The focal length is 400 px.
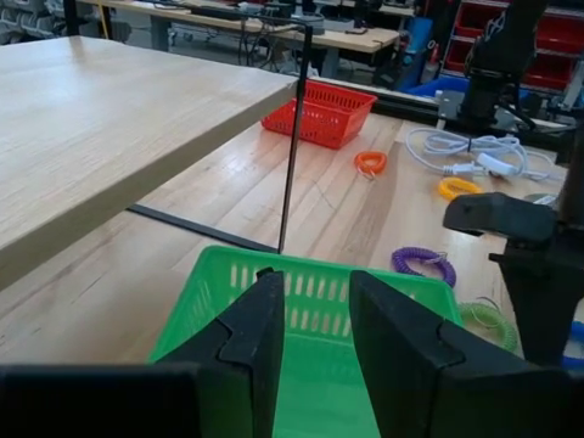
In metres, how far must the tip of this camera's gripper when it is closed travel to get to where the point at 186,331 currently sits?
0.129

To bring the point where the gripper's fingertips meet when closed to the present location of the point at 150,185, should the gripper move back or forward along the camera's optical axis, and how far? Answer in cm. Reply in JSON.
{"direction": "forward", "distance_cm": 3.9}

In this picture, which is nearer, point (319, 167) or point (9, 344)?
point (9, 344)

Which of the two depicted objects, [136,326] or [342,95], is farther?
[342,95]

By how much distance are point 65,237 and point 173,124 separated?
8.1 cm

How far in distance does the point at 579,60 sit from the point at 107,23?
12.199ft

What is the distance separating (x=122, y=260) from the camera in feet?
1.049

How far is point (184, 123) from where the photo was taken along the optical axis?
0.598 ft

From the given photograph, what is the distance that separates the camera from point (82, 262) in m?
0.315

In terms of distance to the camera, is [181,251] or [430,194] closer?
[181,251]

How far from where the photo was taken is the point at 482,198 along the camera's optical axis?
0.699 feet

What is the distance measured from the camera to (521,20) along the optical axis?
0.540 m

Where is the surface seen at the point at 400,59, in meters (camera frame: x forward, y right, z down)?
(2.705, 0.739, -1.091)

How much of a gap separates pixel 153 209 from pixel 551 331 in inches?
13.19

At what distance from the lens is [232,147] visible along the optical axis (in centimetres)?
53.5

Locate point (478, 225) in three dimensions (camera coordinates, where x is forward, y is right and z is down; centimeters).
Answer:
(20.9, 9.8, 0.4)

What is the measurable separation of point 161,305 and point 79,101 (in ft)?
0.501

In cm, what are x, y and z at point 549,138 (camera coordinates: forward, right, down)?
(64.4, 41.6, -13.1)

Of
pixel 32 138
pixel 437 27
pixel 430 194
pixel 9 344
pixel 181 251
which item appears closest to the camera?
pixel 32 138

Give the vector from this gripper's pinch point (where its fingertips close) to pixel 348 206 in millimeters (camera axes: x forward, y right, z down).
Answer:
(319, 53, -34)

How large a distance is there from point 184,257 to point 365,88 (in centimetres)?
62.5

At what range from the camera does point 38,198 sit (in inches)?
4.65

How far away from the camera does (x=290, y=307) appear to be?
26.0 cm

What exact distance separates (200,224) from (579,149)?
0.962 ft

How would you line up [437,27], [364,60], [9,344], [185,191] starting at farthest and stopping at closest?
[437,27] → [364,60] → [185,191] → [9,344]

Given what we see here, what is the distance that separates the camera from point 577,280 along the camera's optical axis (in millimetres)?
207

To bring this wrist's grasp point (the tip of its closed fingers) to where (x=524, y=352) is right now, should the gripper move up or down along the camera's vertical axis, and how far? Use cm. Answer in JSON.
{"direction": "down", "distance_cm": 5.9}
